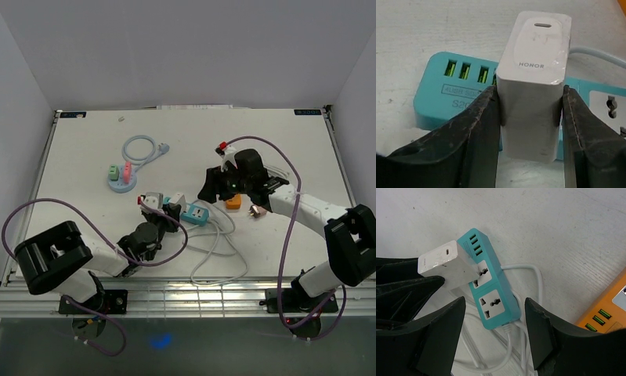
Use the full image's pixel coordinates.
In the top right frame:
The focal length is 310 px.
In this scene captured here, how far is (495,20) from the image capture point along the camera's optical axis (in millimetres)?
275

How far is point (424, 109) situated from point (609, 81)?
0.538ft

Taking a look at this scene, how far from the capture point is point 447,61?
210 millimetres

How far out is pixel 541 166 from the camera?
8.97 inches

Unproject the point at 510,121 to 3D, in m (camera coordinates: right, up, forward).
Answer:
(0.005, -0.012, 0.145)

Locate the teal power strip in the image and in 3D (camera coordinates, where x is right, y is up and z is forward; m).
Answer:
(616, 109), at (0.080, -0.011, 0.209)

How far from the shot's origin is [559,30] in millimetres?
148

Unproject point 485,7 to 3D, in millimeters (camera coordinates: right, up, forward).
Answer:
(-14, 78, 278)

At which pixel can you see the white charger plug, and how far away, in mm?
[535, 60], 132 mm

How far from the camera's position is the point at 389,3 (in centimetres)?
26.0

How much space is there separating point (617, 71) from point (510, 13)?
0.113 metres

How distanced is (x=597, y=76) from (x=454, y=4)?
0.466 feet

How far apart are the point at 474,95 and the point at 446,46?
7.1cm

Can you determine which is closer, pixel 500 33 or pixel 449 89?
pixel 449 89

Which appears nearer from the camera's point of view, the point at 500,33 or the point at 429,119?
the point at 429,119

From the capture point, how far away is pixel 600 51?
26.0cm

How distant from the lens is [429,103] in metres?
0.196

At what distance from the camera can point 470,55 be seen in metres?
0.255
